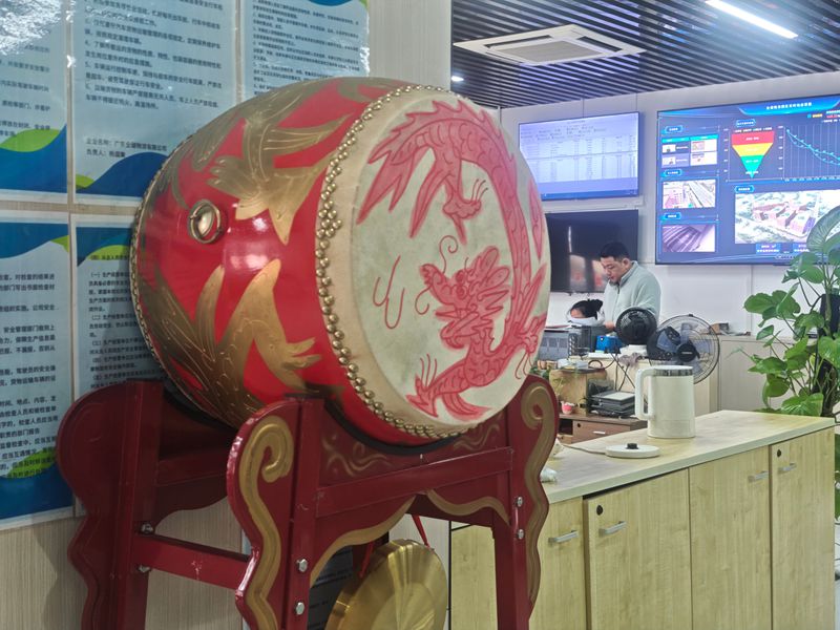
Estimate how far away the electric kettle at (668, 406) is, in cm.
341.3
